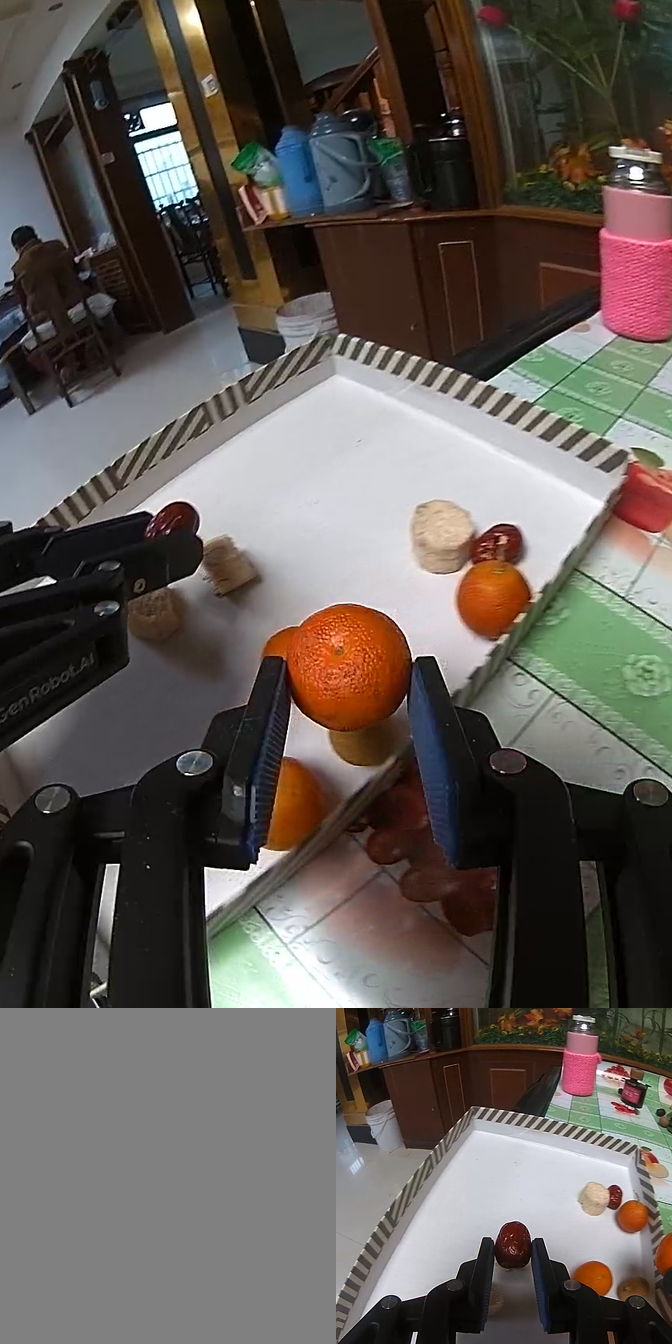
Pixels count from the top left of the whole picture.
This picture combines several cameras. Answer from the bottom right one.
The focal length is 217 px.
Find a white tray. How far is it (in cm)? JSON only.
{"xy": [514, 1119], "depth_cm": 26.1}
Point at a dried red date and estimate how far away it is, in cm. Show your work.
Pixel: (512, 1243)
Edge pixels: (512, 1221), (512, 1268)
Size in pixels = 1268 - 1221 = 47 px
True size ≈ 2.7 cm
Depth = focal length × true size / size in pixels = 217 × 2.7 / 47 = 12.5 cm
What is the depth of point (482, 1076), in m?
1.242
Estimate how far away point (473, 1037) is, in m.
1.087
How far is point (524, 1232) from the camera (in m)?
0.121
